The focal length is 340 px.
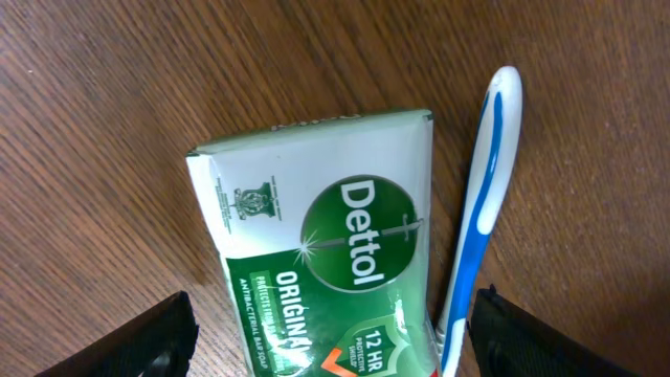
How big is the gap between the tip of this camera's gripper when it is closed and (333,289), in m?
0.019

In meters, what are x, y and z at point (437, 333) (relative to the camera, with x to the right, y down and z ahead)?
(0.036, 0.051, 0.120)

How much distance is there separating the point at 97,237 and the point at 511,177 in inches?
5.25

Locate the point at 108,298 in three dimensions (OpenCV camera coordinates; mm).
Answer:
(-69, 33, 102)

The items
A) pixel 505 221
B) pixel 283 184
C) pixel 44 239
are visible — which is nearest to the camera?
pixel 283 184

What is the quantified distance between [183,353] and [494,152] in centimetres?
10.3

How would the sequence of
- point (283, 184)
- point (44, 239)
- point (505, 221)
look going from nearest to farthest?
1. point (283, 184)
2. point (44, 239)
3. point (505, 221)

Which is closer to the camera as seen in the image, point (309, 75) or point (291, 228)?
point (291, 228)

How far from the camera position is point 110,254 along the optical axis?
9.9 centimetres

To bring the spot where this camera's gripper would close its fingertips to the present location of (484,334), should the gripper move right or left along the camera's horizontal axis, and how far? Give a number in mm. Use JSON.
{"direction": "right", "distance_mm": 40}

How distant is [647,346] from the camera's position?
0.511 ft

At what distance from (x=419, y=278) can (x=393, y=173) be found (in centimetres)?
2.8

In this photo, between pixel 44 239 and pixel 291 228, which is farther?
pixel 44 239

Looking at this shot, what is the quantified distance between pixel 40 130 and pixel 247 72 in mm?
55

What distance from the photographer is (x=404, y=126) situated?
0.075 metres

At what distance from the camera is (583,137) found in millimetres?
121

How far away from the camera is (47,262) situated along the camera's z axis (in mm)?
96

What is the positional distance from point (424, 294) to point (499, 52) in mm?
78

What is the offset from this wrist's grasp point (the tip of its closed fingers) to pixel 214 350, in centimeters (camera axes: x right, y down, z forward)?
(-4.0, 2.1, 1.9)

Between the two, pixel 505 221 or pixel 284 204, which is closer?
pixel 284 204

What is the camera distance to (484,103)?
0.104 metres

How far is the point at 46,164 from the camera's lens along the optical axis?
0.090m

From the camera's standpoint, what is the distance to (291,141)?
0.071 meters

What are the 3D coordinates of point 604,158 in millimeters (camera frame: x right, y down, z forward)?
(100, -11, 125)

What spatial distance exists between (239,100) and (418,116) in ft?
0.163

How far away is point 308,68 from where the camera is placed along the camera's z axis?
96 mm

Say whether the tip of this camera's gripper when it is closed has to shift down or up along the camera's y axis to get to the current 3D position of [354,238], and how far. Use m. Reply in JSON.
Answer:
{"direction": "up", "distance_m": 0.023}
